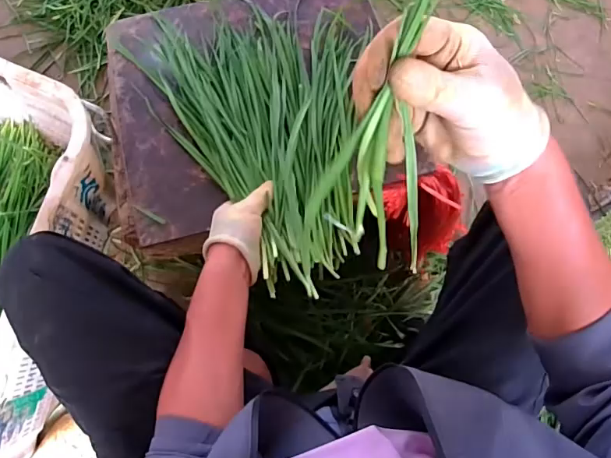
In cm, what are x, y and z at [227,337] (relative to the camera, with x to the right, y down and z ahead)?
(-8.4, 11.7, 50.0)

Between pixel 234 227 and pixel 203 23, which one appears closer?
pixel 234 227

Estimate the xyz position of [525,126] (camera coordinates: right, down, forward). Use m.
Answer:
(0.137, -0.063, 0.271)

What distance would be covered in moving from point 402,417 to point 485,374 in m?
0.182

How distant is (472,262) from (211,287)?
32.0 cm

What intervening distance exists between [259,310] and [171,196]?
0.959 ft

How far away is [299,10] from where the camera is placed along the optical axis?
71.8cm

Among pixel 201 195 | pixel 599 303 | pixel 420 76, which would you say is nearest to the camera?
pixel 420 76

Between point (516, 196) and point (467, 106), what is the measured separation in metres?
0.098

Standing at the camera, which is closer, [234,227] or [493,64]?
[493,64]

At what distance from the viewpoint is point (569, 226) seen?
310 millimetres

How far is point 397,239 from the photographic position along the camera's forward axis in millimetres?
891

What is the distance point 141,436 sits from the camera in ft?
1.485

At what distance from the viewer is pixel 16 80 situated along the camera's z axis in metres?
0.553

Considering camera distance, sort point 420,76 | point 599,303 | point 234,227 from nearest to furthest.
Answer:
point 420,76 < point 599,303 < point 234,227

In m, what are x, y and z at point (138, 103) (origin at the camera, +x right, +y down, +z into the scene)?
(-0.248, -0.178, 0.655)

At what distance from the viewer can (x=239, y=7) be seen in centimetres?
70.3

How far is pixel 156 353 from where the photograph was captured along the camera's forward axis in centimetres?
48.7

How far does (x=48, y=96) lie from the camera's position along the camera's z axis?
56.3 centimetres

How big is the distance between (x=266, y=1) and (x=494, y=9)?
698 mm

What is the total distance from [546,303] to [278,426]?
25.8 centimetres

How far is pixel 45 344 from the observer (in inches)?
17.11

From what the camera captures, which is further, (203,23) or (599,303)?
(203,23)
